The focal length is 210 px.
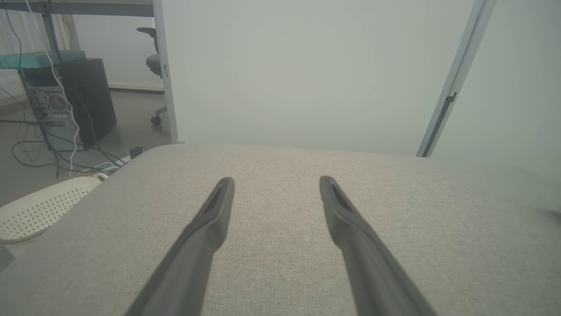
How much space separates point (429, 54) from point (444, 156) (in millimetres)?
407

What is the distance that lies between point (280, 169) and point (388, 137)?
605mm

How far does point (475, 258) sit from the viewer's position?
258 mm

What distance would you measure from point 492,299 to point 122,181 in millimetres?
532

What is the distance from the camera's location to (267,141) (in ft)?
2.69

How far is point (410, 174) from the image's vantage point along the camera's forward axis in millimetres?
436

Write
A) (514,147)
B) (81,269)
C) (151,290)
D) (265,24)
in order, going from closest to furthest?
1. (151,290)
2. (81,269)
3. (265,24)
4. (514,147)

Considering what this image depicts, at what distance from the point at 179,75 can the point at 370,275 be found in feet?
2.69

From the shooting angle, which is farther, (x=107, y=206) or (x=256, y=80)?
(x=256, y=80)

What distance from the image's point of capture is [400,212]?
0.32 meters

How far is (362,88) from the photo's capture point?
2.427 feet

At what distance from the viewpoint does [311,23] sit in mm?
642

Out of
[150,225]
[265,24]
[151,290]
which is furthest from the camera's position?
[265,24]

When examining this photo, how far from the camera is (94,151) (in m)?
1.17

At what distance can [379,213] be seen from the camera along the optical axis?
31.4 centimetres

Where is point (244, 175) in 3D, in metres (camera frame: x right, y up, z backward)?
(-0.066, -0.013, -0.381)

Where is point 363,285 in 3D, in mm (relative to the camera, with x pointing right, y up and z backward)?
(24, -34, -61)

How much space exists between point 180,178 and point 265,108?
18.66 inches

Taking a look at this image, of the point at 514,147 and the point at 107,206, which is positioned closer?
the point at 107,206

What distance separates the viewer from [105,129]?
1.23 m

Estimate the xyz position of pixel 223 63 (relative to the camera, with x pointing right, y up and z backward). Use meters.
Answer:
(-0.188, 0.338, -0.687)

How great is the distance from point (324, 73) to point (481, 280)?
65.8 centimetres

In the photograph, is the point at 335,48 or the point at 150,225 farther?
the point at 335,48
